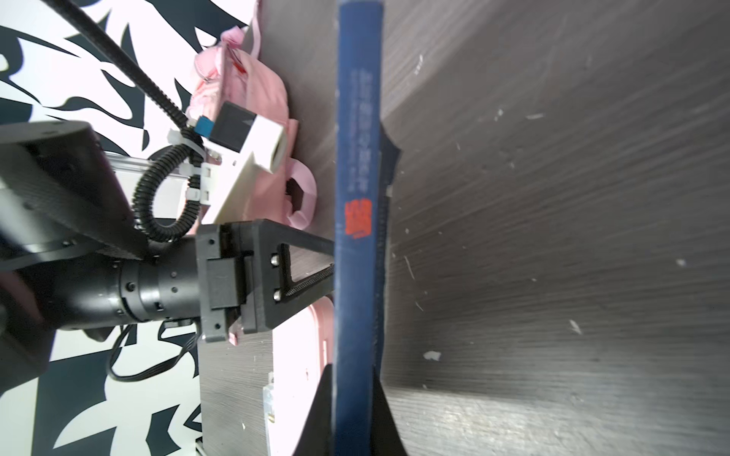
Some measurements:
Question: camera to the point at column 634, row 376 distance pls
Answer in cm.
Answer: The point at column 634, row 376 has a depth from the camera of 10.3 cm.

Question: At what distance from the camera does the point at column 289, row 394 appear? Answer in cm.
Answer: From the look of it, the point at column 289, row 394 is 25.3 cm from the camera.

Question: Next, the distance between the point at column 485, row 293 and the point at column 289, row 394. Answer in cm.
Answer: Between the point at column 485, row 293 and the point at column 289, row 394, the distance is 21.1 cm.

